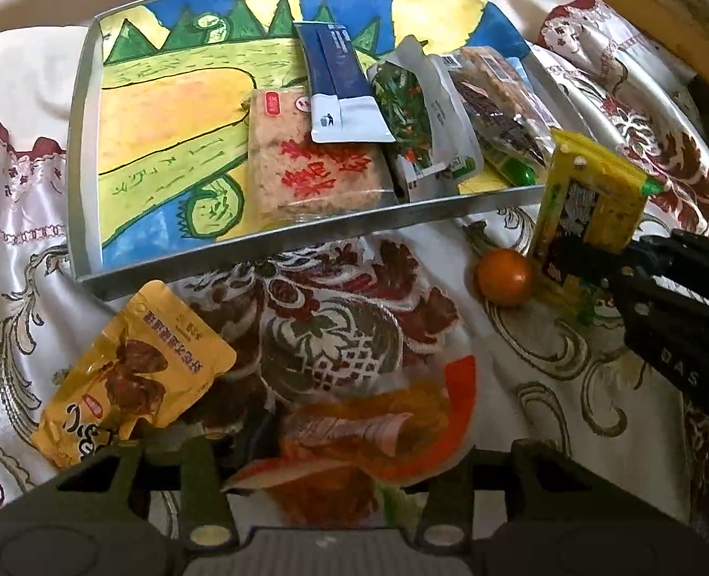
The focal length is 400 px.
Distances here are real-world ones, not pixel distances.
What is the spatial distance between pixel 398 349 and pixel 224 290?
0.089m

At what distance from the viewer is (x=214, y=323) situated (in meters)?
0.177

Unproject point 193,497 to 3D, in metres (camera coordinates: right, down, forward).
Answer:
(-0.031, 0.041, 0.066)

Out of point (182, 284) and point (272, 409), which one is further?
point (182, 284)

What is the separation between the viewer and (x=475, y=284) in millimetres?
215

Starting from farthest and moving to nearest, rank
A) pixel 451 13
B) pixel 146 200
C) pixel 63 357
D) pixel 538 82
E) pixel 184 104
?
pixel 451 13 → pixel 538 82 → pixel 184 104 → pixel 146 200 → pixel 63 357

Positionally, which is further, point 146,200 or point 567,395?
point 146,200

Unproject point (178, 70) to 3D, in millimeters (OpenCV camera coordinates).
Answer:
(-127, -166, 243)

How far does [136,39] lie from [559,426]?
1.302ft

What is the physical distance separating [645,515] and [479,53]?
0.315 m

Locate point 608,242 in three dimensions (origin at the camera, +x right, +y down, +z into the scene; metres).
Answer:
(0.125, -0.025, 0.166)

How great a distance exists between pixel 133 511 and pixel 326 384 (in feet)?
0.378

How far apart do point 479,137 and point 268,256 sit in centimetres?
15.3

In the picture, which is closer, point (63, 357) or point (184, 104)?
point (63, 357)

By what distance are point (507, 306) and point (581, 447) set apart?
0.086 m

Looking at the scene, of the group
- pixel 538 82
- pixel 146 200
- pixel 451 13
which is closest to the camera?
pixel 146 200

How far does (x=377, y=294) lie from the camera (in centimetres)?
19.9

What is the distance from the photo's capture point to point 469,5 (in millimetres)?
305

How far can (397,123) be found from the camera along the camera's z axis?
8.39 inches

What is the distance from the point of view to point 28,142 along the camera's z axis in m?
0.205

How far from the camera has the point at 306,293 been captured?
7.60 inches

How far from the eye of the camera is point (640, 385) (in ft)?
0.574

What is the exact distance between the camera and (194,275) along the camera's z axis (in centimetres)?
18.7
